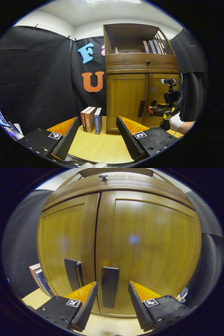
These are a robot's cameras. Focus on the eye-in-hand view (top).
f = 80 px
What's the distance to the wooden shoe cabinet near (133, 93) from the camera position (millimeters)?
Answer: The wooden shoe cabinet near (133, 93) sits about 463 millimeters away.
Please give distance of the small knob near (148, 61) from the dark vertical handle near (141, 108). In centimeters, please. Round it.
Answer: My estimate is 34 centimeters.
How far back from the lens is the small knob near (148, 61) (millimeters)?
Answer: The camera is 420 millimeters from the small knob near (148, 61).
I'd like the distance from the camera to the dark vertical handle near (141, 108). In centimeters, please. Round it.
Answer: 45 centimeters or so.
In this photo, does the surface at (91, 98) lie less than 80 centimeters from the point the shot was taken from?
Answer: No
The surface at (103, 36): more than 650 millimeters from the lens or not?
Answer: Yes
